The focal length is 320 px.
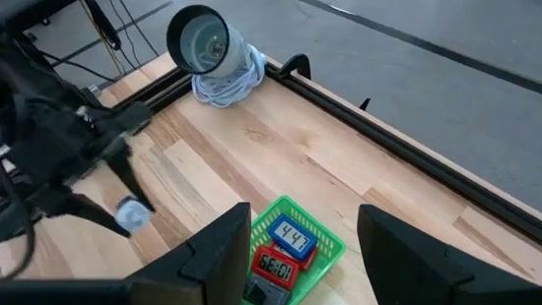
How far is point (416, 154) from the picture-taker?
0.497m

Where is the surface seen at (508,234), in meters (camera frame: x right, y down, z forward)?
(0.314, 0.109, 0.413)

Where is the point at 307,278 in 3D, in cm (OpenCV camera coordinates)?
(4.8, 16.6, 41.3)

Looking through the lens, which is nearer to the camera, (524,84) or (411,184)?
(411,184)

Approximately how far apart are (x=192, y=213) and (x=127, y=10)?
2.996m

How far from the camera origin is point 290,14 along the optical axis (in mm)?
2574

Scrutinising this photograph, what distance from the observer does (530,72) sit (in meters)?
1.785

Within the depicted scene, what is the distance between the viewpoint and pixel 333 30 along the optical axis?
2344 mm

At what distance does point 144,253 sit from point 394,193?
1.275ft

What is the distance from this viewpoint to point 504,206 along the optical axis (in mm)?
426

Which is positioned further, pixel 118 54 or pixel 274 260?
pixel 118 54

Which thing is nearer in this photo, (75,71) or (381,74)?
(381,74)

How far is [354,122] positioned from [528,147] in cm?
142.1

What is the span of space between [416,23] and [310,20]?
0.755 metres

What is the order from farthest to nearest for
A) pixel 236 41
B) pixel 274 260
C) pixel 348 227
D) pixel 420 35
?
pixel 420 35, pixel 236 41, pixel 348 227, pixel 274 260

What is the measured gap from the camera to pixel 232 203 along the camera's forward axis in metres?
0.513

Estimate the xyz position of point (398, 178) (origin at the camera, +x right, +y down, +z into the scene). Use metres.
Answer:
(0.198, 0.041, 0.492)

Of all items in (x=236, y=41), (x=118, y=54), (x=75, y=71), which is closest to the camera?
(x=236, y=41)

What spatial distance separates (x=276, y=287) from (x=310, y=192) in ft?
0.521

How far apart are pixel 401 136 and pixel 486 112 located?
1.467 m

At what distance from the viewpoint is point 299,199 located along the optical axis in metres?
0.498

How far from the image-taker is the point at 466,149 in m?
1.541

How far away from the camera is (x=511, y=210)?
42.2 centimetres
